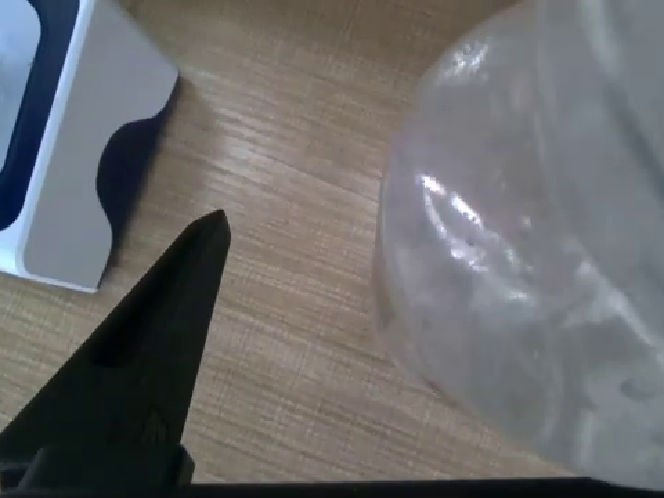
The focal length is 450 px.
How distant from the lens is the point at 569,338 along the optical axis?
0.186m

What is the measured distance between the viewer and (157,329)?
8.4 cm

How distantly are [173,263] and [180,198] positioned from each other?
0.414ft

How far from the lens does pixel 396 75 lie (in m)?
0.222

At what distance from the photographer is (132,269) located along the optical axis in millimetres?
210

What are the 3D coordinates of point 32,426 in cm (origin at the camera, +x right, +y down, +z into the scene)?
(-4.3, 2.6, 6.9)

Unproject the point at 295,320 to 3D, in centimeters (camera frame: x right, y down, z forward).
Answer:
(-1.6, 3.1, 20.3)

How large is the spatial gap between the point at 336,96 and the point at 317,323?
0.110 meters

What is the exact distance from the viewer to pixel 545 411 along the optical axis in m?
0.184

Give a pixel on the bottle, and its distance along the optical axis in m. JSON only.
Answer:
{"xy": [591, 263], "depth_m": 0.194}

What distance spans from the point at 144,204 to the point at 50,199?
5.9 cm

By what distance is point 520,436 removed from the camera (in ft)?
0.609

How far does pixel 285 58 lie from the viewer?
0.228m

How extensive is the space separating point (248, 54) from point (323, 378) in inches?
6.33

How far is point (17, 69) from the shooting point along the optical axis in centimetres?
16.3
